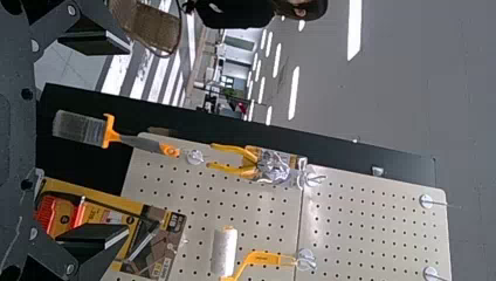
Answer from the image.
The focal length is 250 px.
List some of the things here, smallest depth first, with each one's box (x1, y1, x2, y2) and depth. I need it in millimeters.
- white paint roller: [211, 226, 237, 276], 442 mm
- yellow handled pliers: [207, 144, 259, 179], 505 mm
- metal pegboard hook: [296, 248, 317, 272], 558 mm
- metal pegboard hook: [185, 150, 206, 165], 562 mm
- white pegboard: [122, 133, 302, 281], 574 mm
- metal pegboard hook: [301, 172, 328, 187], 601 mm
- white pegboard: [296, 166, 452, 281], 604 mm
- metal pegboard hook: [419, 194, 462, 210], 651 mm

